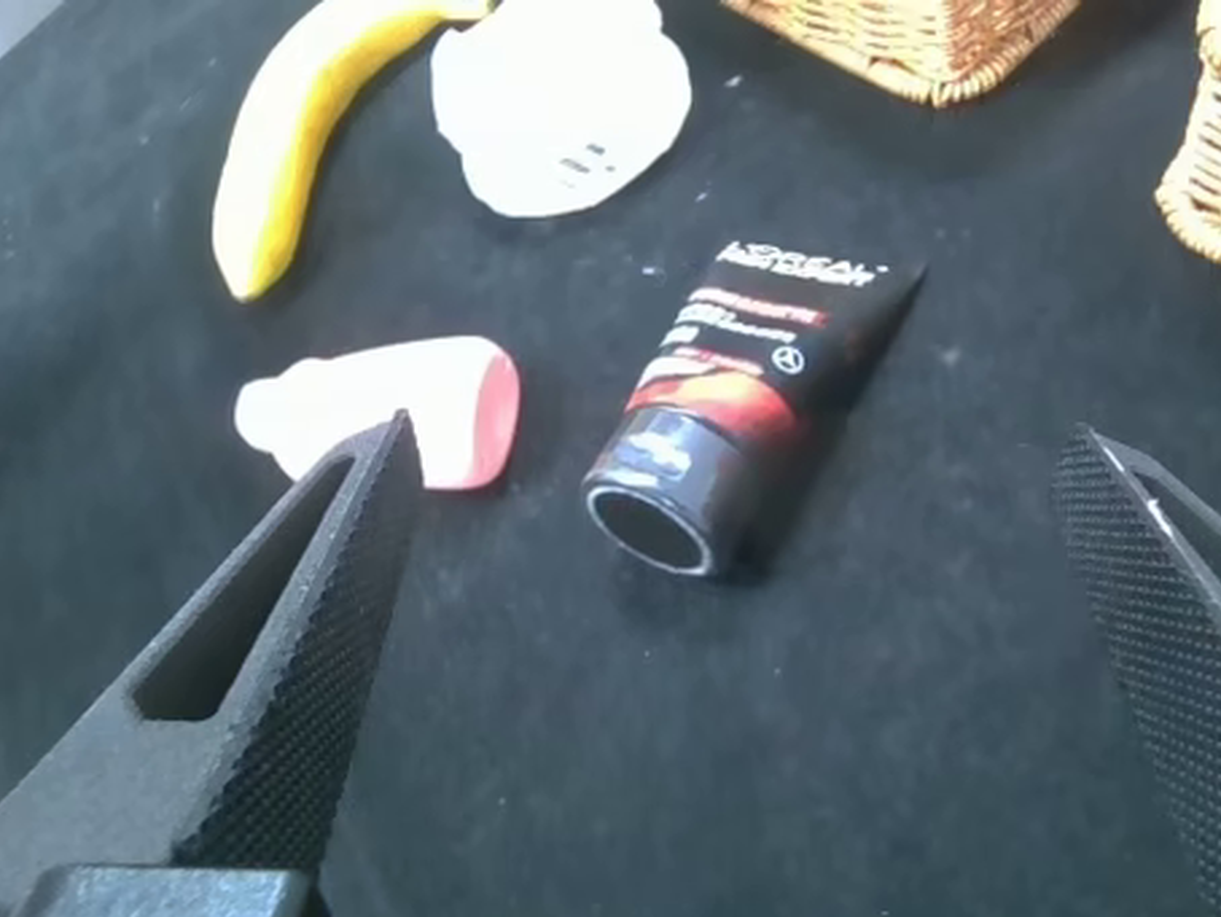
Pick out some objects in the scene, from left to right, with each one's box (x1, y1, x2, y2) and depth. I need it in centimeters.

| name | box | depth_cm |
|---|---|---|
| yellow banana | [212, 0, 489, 301] | 40.1 |
| white plastic object | [234, 336, 519, 489] | 29.8 |
| white plastic object | [430, 0, 691, 218] | 33.6 |
| black cosmetic tube | [584, 242, 922, 575] | 26.5 |

